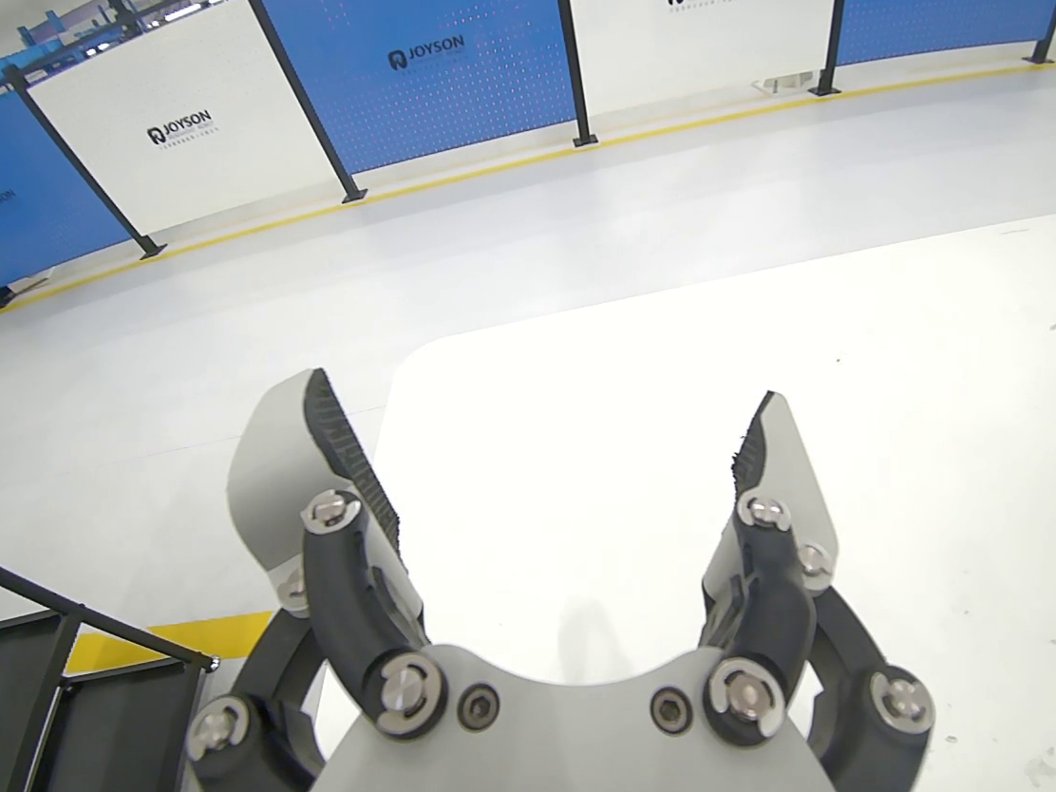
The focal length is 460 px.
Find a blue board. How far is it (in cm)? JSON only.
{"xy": [428, 45], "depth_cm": 223.9}
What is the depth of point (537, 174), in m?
2.449
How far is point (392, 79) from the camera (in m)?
2.328
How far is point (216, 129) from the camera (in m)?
2.343
